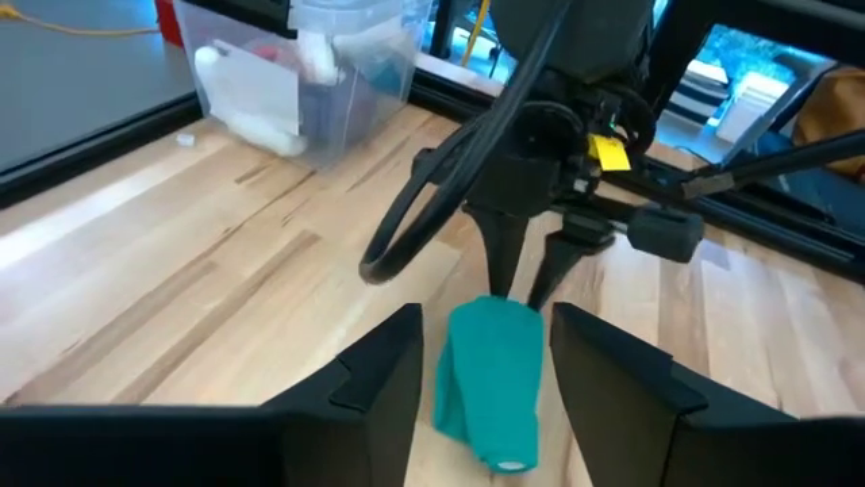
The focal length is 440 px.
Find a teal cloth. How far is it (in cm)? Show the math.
Location: (488, 374)
Edge pixels: (437, 381), (538, 387)
Apparent span = √((538 - 437)² + (387 - 381)²) = 101 px
Real span ≈ 7.1 cm
Depth = focal length × real span / apparent span = 440 × 7.1 / 101 = 30.9 cm
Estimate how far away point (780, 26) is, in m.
0.678
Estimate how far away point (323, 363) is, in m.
0.314
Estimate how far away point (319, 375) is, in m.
0.069
